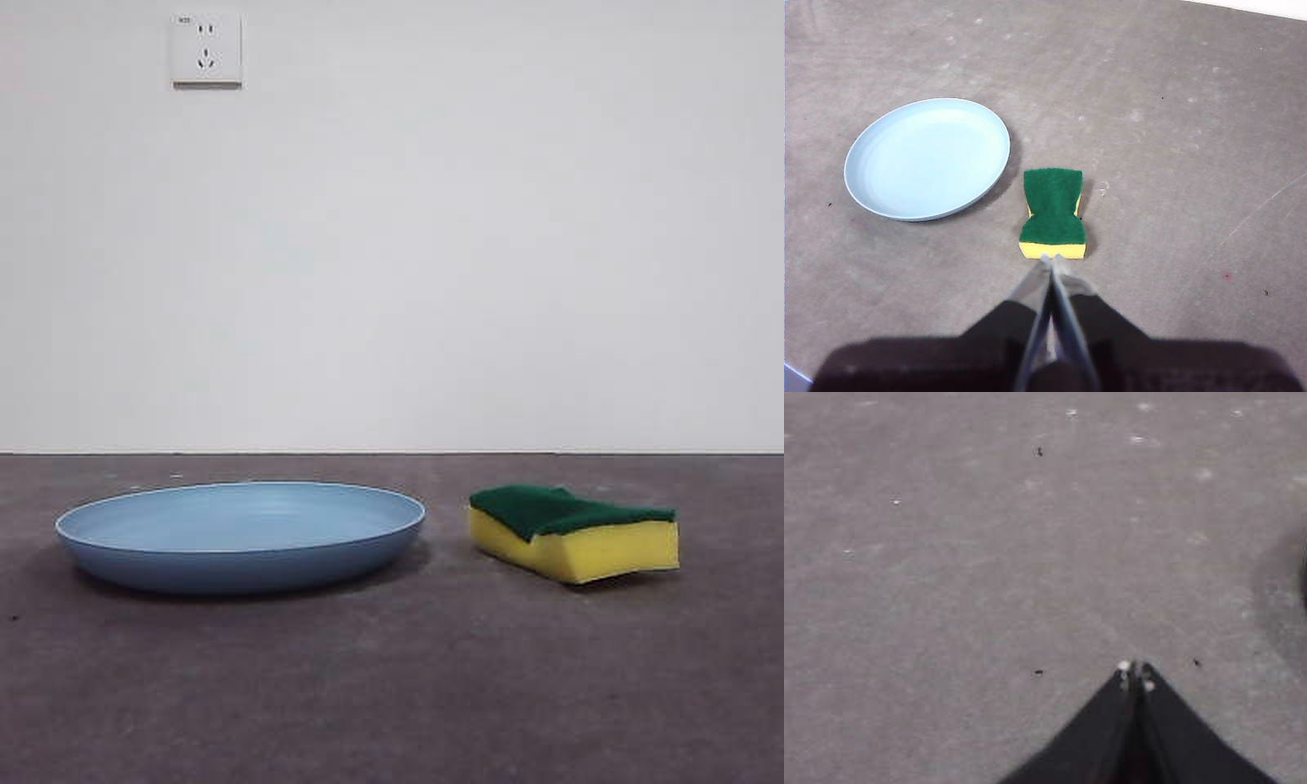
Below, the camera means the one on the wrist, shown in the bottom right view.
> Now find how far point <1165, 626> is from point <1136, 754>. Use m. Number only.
0.214
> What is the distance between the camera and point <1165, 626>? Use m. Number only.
0.324
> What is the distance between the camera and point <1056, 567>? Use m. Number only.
0.374
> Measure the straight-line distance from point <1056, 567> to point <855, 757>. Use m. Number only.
0.146
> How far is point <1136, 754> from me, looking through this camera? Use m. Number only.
0.115
